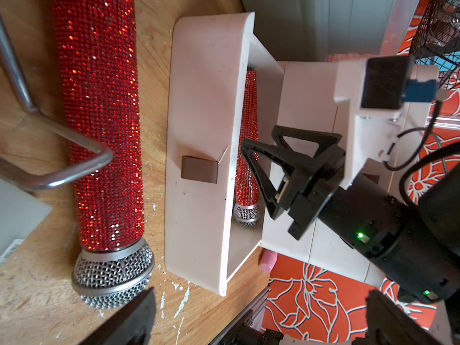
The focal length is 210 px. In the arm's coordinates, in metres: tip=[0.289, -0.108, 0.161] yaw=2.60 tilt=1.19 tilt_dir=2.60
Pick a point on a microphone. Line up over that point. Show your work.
Microphone: at (95, 26)
Spot straight below the gripper: (83, 231)
Gap right in the image ≈ 0.040 m
Gap up in the image ≈ 0.109 m
Image right, in the arm's axes = (cos(yaw), sin(yaw)) = (cos(2.60), sin(2.60)) = (-0.857, 0.516)
Image up, in the arm's axes = (-sin(yaw), cos(yaw)) = (-0.516, -0.857)
Move = gap right × image right + gap up × image up = 0.040 × (-0.857, 0.516) + 0.109 × (-0.516, -0.857) = (-0.091, -0.073) m
Goal = tip + move = (0.289, -0.108) + (-0.091, -0.073) = (0.198, -0.181) m
Distance to move = √((-0.091)² + (-0.073)²) = 0.117 m
Lined up already (within 0.02 m)? 0.117 ≥ 0.02, so no
